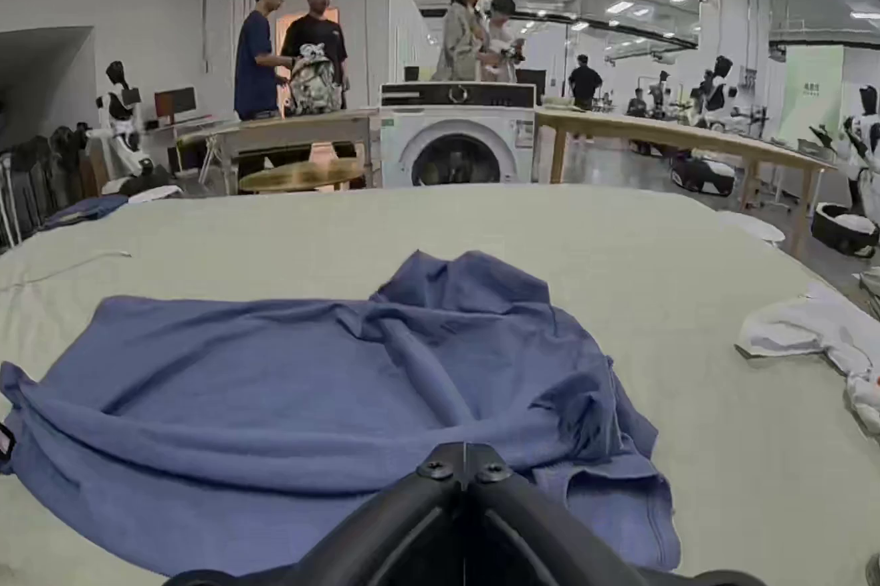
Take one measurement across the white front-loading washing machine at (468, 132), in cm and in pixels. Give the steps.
Real size ~ 58.3 cm
Opposite edges: (379, 135), (534, 130)
Size in pixels = sqrt((534 - 379)**2 + (135 - 130)**2) = 155 px
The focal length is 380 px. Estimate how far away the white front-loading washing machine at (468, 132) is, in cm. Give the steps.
Depth = focal length * real size / size in pixels = 380 * 58.3 / 155 = 142.9 cm
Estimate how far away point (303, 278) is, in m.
0.48
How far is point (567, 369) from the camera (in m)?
0.33
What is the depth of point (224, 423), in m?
0.26
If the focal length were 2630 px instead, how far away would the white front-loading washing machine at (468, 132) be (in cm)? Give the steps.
Depth = focal length * real size / size in pixels = 2630 * 58.3 / 155 = 989.2 cm
